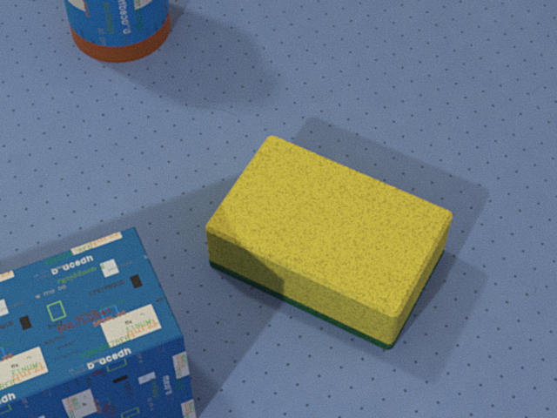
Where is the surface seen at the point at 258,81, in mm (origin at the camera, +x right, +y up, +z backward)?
(-13, 80, -656)

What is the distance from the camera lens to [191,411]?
1.697 feet

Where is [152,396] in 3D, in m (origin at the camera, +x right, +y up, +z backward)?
(-0.058, -0.087, -0.487)

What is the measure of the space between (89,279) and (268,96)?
0.726ft

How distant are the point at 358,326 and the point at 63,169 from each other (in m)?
0.201

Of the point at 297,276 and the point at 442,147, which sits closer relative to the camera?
the point at 297,276

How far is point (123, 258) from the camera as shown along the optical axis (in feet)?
1.557

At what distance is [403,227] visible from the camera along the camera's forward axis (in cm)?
54.8

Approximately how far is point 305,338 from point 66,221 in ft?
0.502

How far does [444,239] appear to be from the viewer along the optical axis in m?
0.562

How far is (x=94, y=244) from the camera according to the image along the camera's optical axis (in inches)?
18.84

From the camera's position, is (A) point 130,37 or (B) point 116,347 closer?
(B) point 116,347

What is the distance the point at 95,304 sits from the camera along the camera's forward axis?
1.513 feet

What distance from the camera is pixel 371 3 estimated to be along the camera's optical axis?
0.695 m

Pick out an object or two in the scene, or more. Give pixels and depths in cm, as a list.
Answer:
- sponge (328,240): 54.3 cm

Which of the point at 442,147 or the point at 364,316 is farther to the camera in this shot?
the point at 442,147

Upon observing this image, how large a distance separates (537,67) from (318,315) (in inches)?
9.01

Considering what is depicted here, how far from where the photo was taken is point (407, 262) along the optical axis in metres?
0.536
